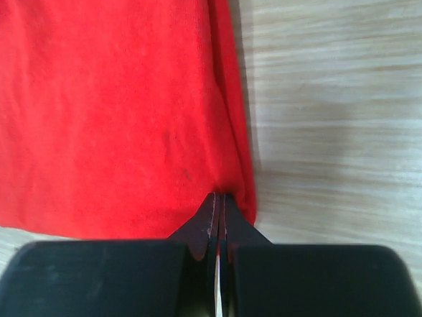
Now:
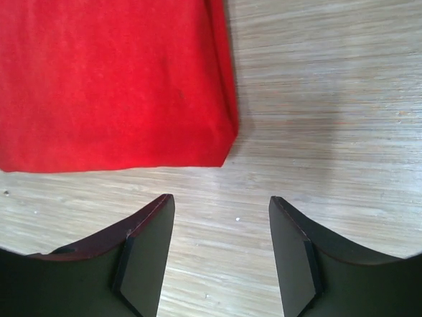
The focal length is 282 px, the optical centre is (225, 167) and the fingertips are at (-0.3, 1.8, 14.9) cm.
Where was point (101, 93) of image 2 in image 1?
[97, 164]
